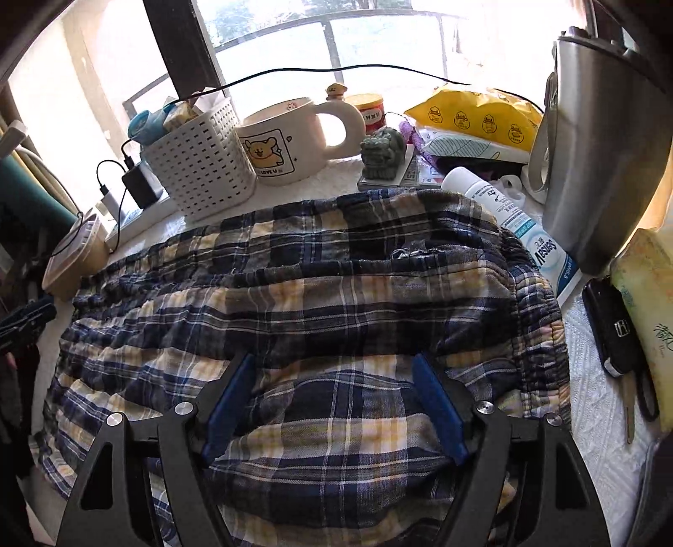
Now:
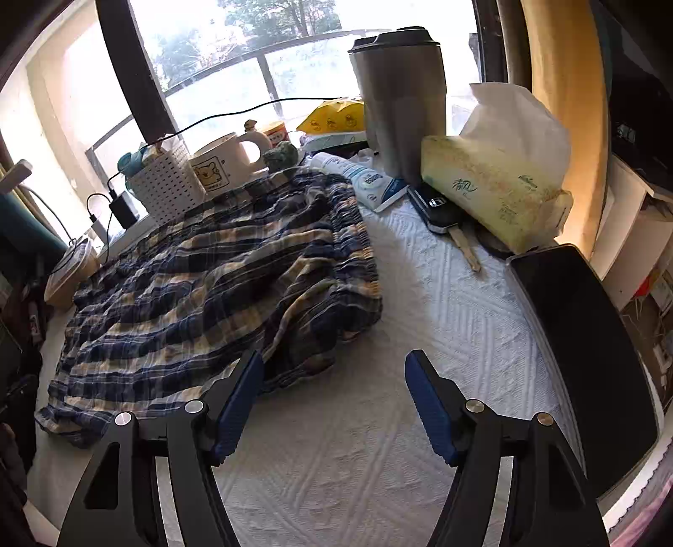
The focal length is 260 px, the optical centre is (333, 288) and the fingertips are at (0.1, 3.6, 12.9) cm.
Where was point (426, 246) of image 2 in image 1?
[598, 395]
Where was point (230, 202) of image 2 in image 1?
[305, 222]
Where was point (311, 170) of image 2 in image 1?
[476, 212]
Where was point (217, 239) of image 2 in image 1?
[269, 302]
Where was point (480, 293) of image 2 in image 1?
[622, 468]
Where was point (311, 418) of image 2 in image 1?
out of view
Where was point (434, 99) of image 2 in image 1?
[651, 171]
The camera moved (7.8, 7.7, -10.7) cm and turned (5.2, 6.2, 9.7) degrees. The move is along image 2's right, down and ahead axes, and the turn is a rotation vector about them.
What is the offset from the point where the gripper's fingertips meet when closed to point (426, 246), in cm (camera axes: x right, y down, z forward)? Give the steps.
In image 1: (598, 395)
Lens distortion: too large to triangulate
Depth by eye ≈ 19.6 cm
Right of the camera ≈ 7.4 cm
Down from the camera ≈ -3.3 cm
From the fingertips = (right, down, depth) - fingertips = (7.4, -3.3, 19.6) - (0.1, 3.6, 12.9) = (7.3, -6.9, 6.7) cm
Is that point where the fingertips would close? no
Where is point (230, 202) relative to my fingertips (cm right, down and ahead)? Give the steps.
In image 1: (305, 222)
Lens distortion: too large to triangulate
Depth by eye ≈ 26.6 cm
Right of the camera ≈ -11.7 cm
Down from the camera ≈ -9.7 cm
From the fingertips = (right, down, depth) - fingertips = (-11.7, -9.7, 26.6) - (0.1, 3.6, 12.9) = (-11.8, -13.3, 13.7) cm
Is that point where the fingertips would close? no
